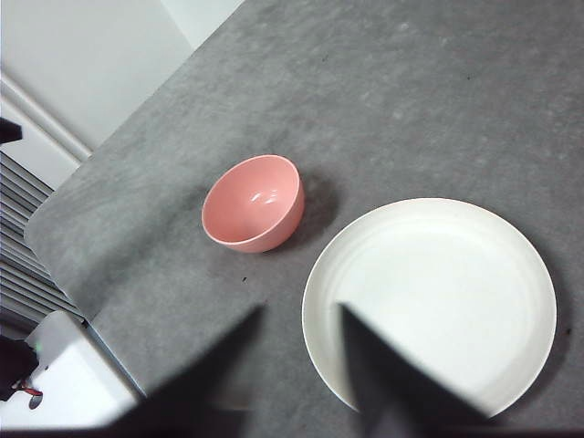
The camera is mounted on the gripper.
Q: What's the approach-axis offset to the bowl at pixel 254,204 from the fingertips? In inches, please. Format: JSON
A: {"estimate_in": 14.7}
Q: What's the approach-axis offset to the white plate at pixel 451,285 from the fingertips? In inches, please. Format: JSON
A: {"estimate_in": 8.2}
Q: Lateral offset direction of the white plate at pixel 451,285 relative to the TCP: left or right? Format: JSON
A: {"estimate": "right"}
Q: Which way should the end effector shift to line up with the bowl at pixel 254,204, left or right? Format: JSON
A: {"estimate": "left"}
